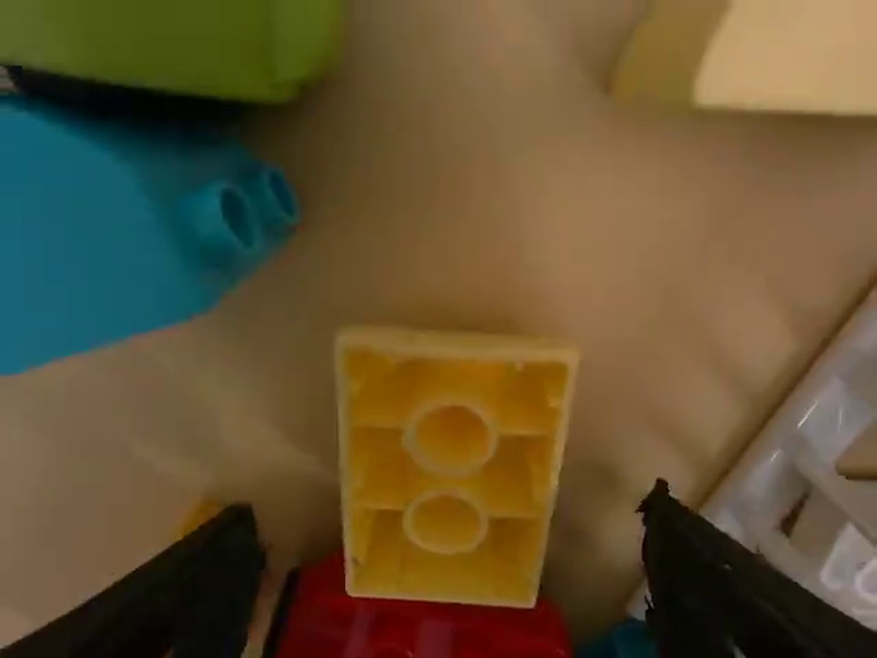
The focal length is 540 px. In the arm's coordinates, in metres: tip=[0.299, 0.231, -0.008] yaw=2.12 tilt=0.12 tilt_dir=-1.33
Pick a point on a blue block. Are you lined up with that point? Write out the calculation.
Blue block: at (132, 225)
Going straight down, the gripper lands at: (453, 528)
Offset right in the image ~ -0.031 m
Offset up in the image ~ 0.058 m
Image right, in the arm's axes = (cos(yaw), sin(yaw)) = (cos(2.12), sin(2.12)) = (-0.522, 0.853)
Image up, in the arm's axes = (-sin(yaw), cos(yaw)) = (-0.853, -0.522)
Move = offset right * image right + offset up * image up = -0.031 * (-0.522, 0.853) + 0.058 * (-0.853, -0.522) = (-0.033, -0.057) m
Goal = tip + move = (0.299, 0.231) + (-0.033, -0.057) = (0.266, 0.174) m
Distance to move = sqrt((-0.033)**2 + (-0.057)**2) = 0.066 m
Lined up (within 0.02 m)? 0.066 >= 0.02, so no
